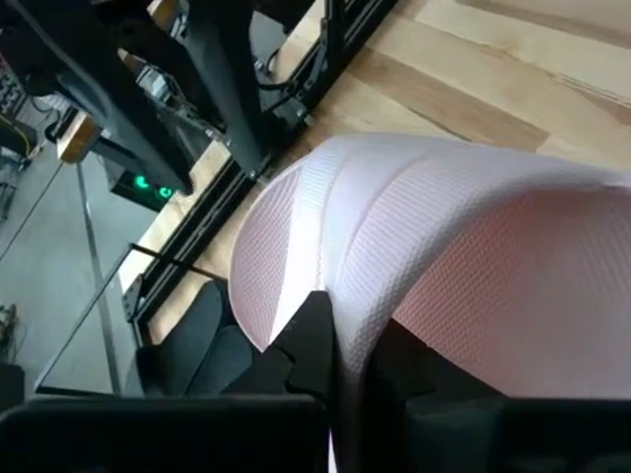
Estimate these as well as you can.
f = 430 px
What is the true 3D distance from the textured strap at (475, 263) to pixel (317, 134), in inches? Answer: 18.5 in
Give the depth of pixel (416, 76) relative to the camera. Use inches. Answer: 19.9 in
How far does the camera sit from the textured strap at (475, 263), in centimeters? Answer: 14.0 cm
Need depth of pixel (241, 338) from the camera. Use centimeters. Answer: 42.8 cm
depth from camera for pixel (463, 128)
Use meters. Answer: 0.439 m
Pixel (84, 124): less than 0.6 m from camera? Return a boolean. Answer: false
